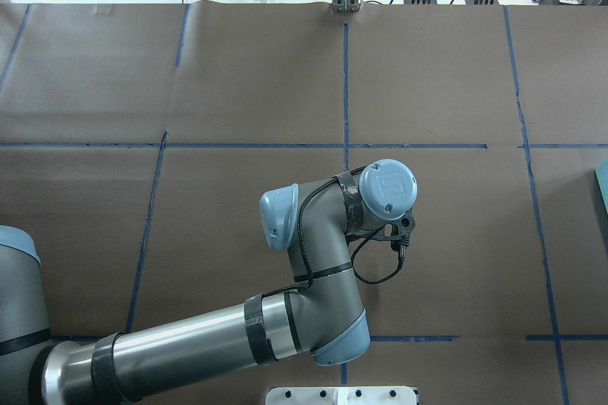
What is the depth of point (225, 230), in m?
0.83
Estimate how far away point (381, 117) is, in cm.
92.9
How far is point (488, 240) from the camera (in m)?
0.82
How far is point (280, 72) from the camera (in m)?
0.97
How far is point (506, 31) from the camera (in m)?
1.02
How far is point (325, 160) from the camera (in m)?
0.89
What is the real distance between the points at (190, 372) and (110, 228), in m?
0.50
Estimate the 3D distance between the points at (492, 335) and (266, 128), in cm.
62.8
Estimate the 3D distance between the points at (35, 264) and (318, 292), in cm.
34.8
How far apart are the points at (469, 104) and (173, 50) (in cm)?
71.3
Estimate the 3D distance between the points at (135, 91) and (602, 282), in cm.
107.6
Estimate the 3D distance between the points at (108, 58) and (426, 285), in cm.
90.4
